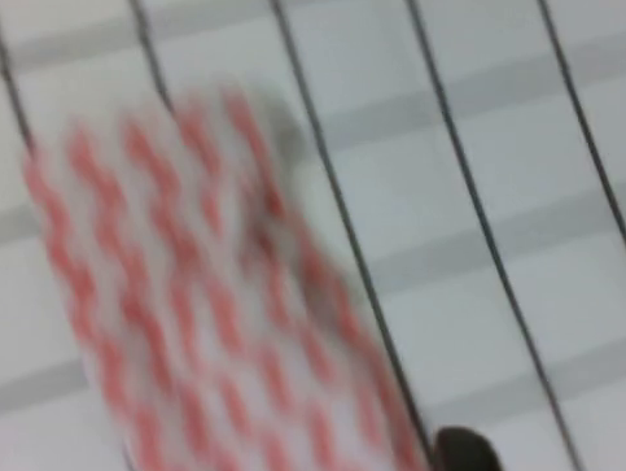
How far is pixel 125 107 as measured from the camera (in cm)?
21.9

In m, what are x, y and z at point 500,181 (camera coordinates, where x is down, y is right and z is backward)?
(-0.016, 0.055, -0.236)

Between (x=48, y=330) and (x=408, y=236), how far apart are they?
0.104m

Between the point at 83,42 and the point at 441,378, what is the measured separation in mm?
138

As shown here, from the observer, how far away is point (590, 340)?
0.238m

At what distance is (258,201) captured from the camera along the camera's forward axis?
0.735ft

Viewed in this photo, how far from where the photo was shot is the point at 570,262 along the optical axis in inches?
9.40

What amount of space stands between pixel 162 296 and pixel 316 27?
0.089 metres

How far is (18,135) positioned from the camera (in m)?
0.212

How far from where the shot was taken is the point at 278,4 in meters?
0.229

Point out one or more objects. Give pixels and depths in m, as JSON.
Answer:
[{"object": "towel", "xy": [236, 361], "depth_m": 0.218}]

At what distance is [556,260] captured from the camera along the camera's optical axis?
238mm

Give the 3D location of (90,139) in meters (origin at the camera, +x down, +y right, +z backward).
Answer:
(-0.026, -0.061, -0.217)

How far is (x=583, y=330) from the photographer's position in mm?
238

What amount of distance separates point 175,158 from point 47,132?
0.035 meters
